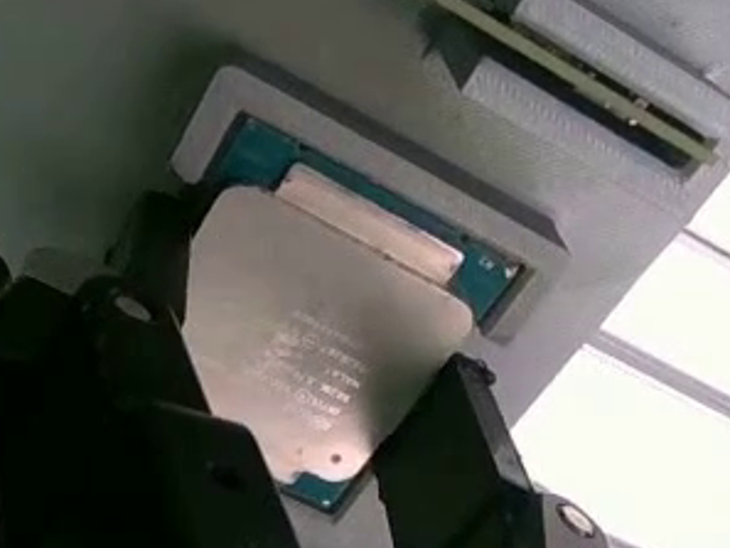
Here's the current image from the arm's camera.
Distance of the spot at 620,52 from the lens?
Answer:
0.121 meters.
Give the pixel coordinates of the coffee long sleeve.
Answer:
The camera can't see the coffee long sleeve from here.
At which pixel can you see the cpu, and how far away, in m?
Answer:
315,340, 0.143 meters
